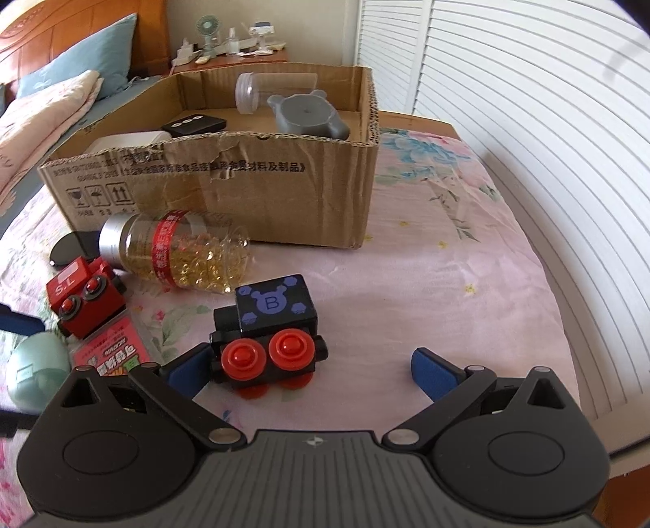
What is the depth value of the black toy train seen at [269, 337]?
130 mm
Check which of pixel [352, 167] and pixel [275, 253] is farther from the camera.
pixel [275, 253]
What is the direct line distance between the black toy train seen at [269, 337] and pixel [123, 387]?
68 mm
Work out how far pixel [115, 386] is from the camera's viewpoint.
74 mm
